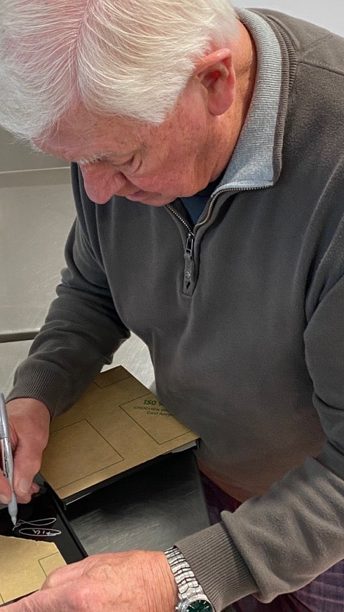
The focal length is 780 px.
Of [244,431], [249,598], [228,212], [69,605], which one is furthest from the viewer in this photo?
[249,598]

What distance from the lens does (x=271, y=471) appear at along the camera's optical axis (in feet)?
3.51

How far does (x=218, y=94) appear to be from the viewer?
76cm

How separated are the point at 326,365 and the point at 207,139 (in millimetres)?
260

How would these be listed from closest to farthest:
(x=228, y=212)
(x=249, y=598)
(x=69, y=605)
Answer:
(x=69, y=605) → (x=228, y=212) → (x=249, y=598)

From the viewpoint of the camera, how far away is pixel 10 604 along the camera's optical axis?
29.3 inches

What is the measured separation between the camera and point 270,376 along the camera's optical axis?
0.93 meters

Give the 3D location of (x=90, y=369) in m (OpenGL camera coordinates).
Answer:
(-0.12, -0.09, -1.09)

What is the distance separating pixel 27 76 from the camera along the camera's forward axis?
69 centimetres

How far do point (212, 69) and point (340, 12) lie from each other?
512cm

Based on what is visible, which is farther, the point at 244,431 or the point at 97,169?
the point at 244,431

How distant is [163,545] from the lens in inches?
34.7

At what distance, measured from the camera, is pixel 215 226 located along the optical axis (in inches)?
34.8

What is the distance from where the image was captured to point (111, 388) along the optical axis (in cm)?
109

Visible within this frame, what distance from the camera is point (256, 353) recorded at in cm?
91

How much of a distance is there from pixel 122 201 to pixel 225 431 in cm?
33

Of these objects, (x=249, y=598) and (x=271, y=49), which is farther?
(x=249, y=598)

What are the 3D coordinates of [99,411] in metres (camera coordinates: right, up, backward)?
(-0.10, -0.14, -1.04)

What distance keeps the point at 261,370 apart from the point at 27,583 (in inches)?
14.1

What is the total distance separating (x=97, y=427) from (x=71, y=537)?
0.62 ft

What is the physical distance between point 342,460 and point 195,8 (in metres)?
0.47

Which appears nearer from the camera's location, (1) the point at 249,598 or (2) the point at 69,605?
(2) the point at 69,605

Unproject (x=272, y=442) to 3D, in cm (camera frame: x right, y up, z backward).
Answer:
(13, -18, -102)
